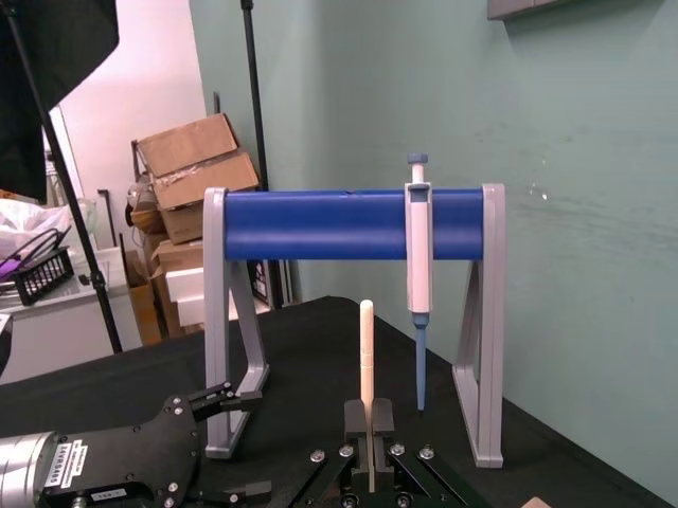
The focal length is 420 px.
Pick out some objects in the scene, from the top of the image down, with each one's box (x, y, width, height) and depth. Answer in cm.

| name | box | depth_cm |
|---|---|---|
| black softbox | [0, 0, 119, 201] | 92.8 |
| cardboard box | [138, 114, 120, 129] | 160.9 |
| blue pipette stand | [203, 184, 302, 284] | 40.0 |
| white plastic bag | [0, 199, 70, 60] | 115.4 |
| cardboard box | [153, 240, 50, 33] | 160.8 |
| black plastic basket | [12, 247, 62, 59] | 106.4 |
| cardboard box | [124, 251, 38, 94] | 197.0 |

